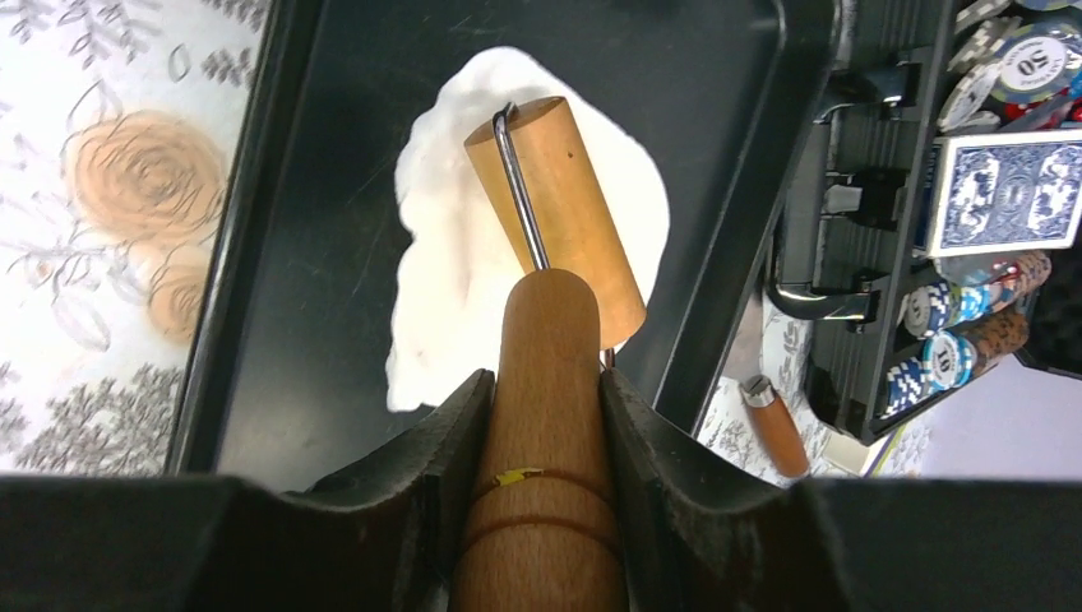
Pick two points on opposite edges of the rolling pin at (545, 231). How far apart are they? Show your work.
Actual size ~ 3.7 cm
Edge pixels: (512, 245), (607, 208)
Size in pixels = sqrt((607 - 512)**2 + (245 - 208)**2) = 102 px
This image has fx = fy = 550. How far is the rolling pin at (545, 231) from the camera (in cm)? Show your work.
Distance = focal length * actual size / size in pixels = 550 * 3.7 / 102 = 20.0 cm
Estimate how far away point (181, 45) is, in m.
0.16
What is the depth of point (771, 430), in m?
0.36
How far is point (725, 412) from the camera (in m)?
0.36
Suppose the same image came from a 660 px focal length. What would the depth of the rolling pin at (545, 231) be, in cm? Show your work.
Distance = focal length * actual size / size in pixels = 660 * 3.7 / 102 = 23.9 cm
